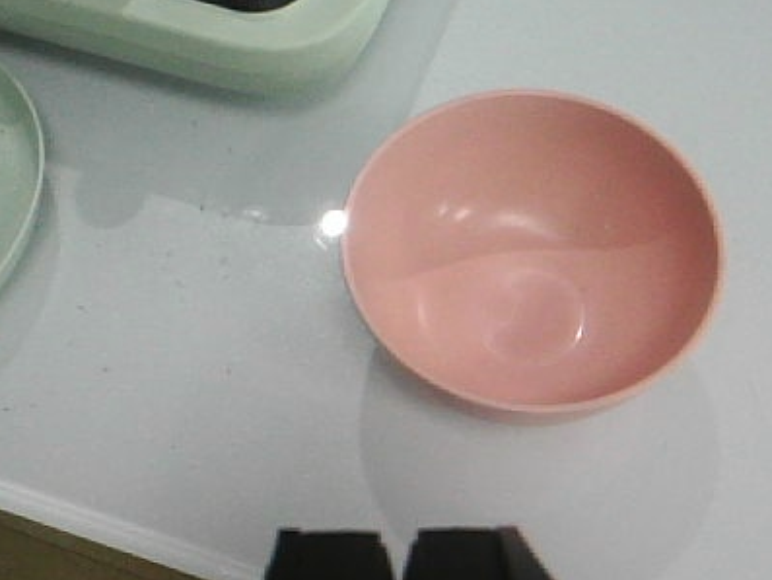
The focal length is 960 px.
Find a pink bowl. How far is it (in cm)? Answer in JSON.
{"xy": [535, 259], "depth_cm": 39.0}
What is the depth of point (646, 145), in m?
0.368
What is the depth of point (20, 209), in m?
0.407
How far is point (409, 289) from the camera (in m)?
0.371
